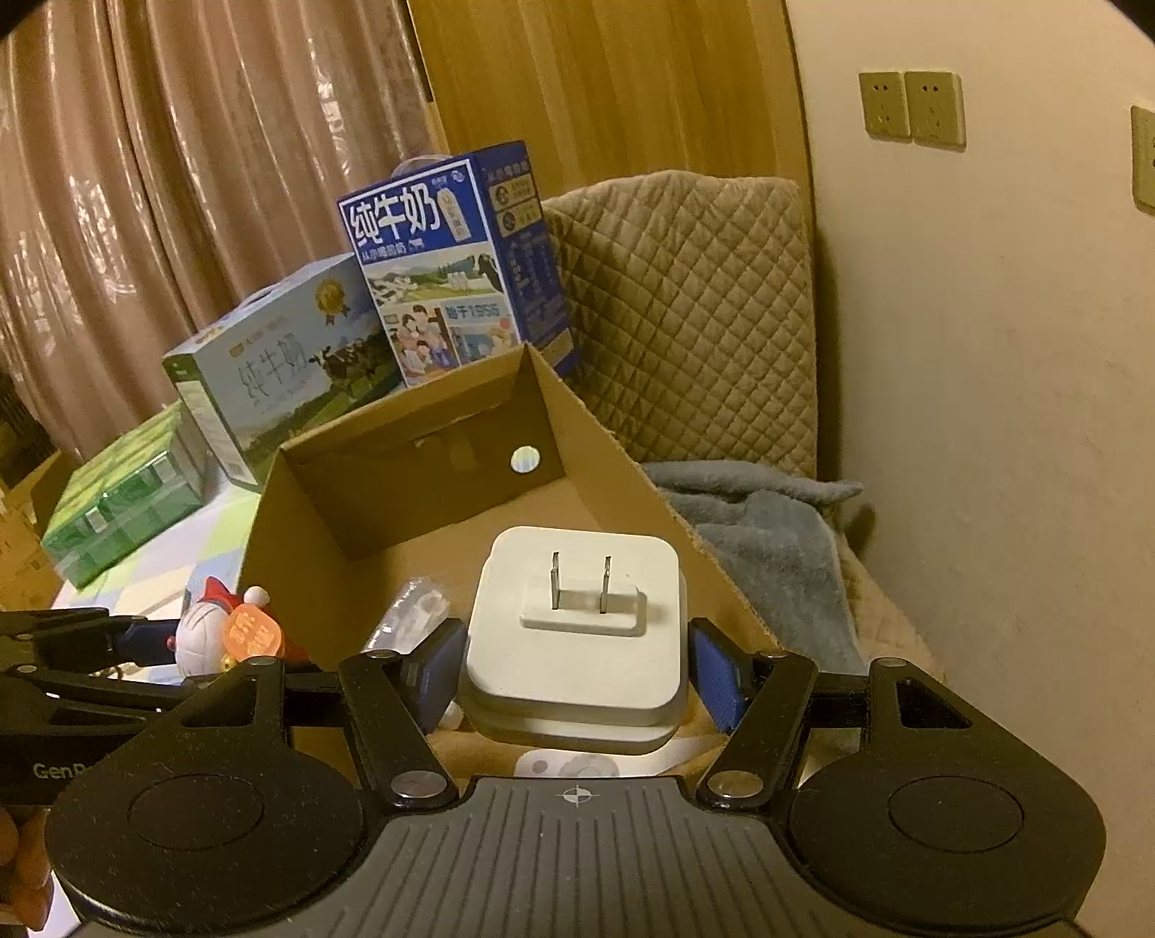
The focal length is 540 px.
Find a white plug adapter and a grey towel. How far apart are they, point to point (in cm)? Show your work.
White plug adapter: pixel (575, 656), depth: about 11.8 cm
Grey towel: pixel (764, 525), depth: about 69.4 cm
Difference in the image plane: about 25.2 cm
Depth difference = 69.4 - 11.8 = 57.6 cm
Total distance = sqrt(difference in the image plane^2 + depth difference^2) = sqrt(25.2^2 + 57.6^2) = 62.9 cm
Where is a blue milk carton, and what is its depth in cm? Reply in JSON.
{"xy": [451, 242], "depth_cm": 50.9}
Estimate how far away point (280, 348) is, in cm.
55.3
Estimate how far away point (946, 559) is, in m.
0.638
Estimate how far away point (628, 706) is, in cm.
10.9
